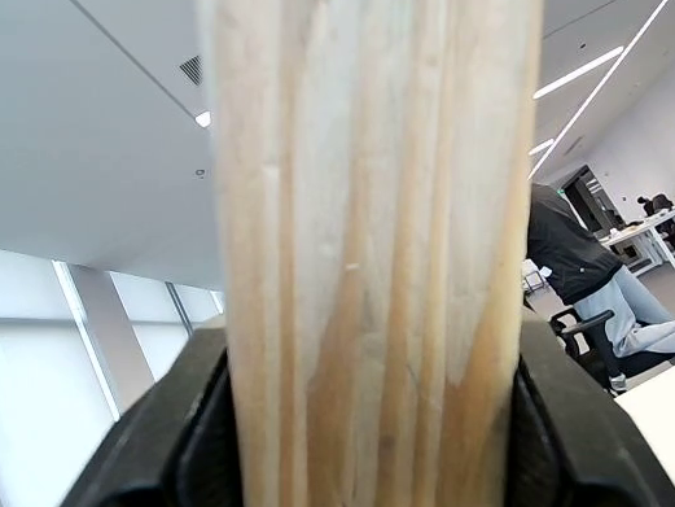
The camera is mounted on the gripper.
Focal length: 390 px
1. I want to know how far the spot at pixel (113, 440) is from the camera. A rough figure will do. Reply in plain English.
The depth is 0.06 m.
2. I want to know how far the spot at pixel (176, 371) is from the camera. A rough figure will do. Reply in plain English.
The depth is 0.07 m.
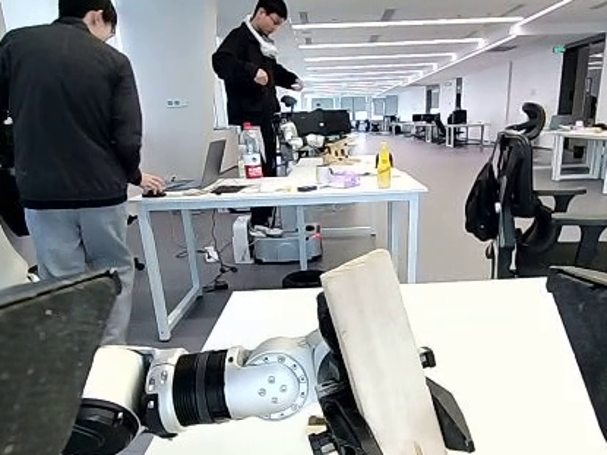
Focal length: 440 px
3. I want to know how far the spot at pixel (534, 386) is from the camera. A rough figure will do. Reply in plain English.
The depth is 0.53 m.
4. I want to know how far the spot at pixel (10, 448) is from the camera. A rough figure will do. Reply in plain English.
The depth is 0.06 m.
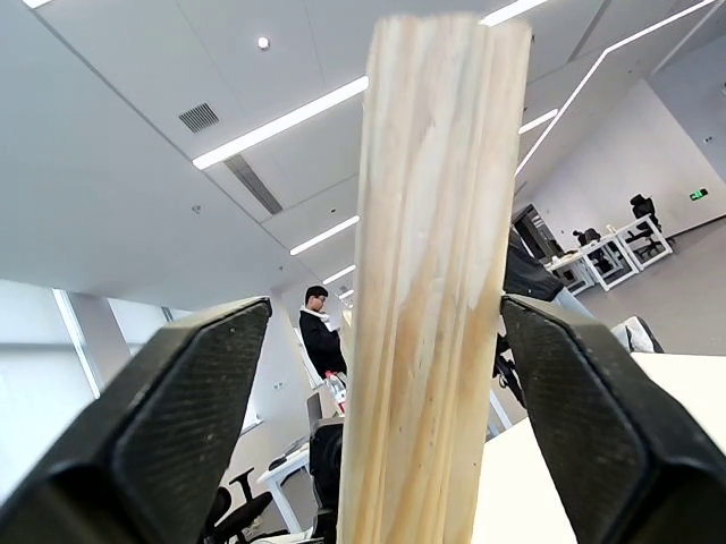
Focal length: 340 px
5. I want to know how far the spot at pixel (357, 440) is from the camera. A rough figure will do. Reply in plain English.
The depth is 0.10 m.
6. I want to know how far the spot at pixel (36, 32) is from the camera. A rough figure will do. Reply in plain English.
The depth is 1.34 m.
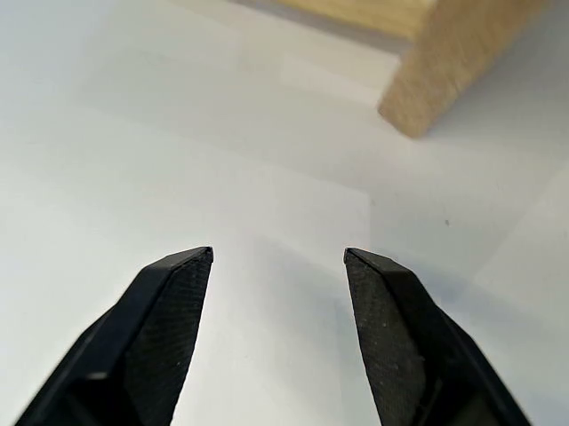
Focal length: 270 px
7. I want to know how far the spot at pixel (185, 262) is from the camera. A rough figure will do. Reply in plain English.
The depth is 0.08 m.
8. I want to know how far the spot at pixel (375, 256) is from the camera. A rough figure will do. Reply in plain English.
The depth is 0.09 m.
